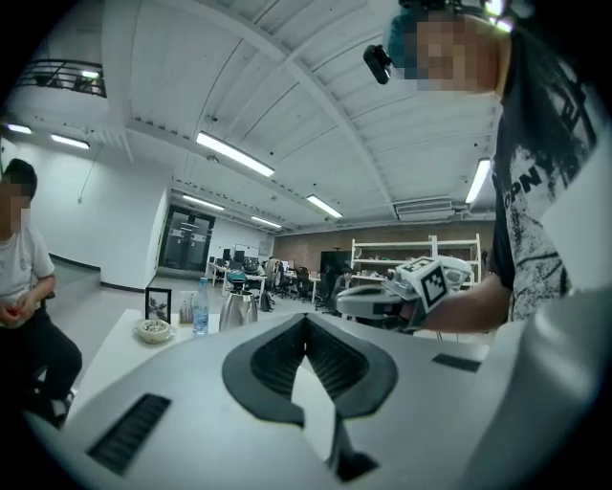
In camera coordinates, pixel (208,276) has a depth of 4.46 m.
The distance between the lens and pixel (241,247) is 4.75 m.
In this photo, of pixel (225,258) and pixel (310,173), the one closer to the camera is pixel (310,173).
